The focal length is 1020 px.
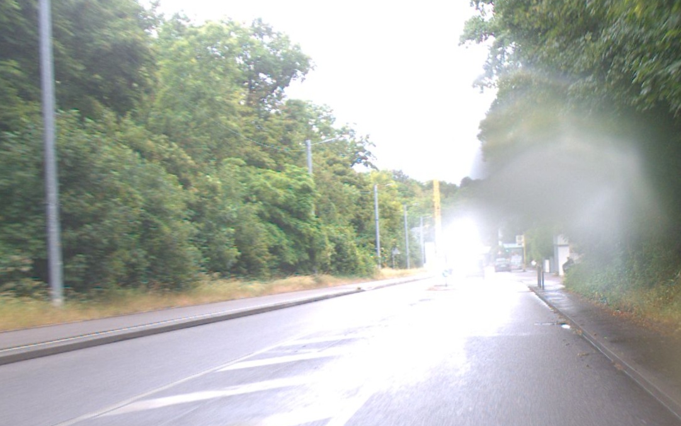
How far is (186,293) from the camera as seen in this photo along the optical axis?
36542 millimetres

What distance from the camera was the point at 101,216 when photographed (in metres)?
28.8

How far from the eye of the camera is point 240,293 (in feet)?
137

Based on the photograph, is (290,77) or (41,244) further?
(290,77)

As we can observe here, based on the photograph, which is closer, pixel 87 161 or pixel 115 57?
pixel 87 161

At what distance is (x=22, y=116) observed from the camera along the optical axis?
28.7 m

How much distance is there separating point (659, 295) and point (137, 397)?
1476 centimetres

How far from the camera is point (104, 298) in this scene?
3002 centimetres

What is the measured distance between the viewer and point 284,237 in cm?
5608

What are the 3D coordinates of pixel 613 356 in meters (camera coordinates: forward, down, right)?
(15.96, 2.20, 4.38)

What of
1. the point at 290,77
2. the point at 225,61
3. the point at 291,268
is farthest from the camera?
the point at 290,77

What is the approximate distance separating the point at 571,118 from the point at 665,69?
538cm

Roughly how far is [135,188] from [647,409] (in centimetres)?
2539

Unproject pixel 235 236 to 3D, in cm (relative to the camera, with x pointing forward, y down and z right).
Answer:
(4687, 101, -470)

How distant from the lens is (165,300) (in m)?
33.2

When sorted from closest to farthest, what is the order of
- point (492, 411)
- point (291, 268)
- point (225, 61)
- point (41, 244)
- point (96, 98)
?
1. point (492, 411)
2. point (41, 244)
3. point (96, 98)
4. point (225, 61)
5. point (291, 268)

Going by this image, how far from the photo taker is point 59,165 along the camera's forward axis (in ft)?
89.4

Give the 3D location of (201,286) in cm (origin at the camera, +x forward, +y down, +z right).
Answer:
(4044, 274, -542)

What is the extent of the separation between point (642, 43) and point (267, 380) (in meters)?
7.35

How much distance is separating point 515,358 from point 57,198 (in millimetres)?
15012

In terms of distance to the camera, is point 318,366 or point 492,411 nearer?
point 492,411

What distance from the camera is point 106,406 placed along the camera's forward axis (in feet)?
36.2

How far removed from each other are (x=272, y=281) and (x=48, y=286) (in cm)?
2582
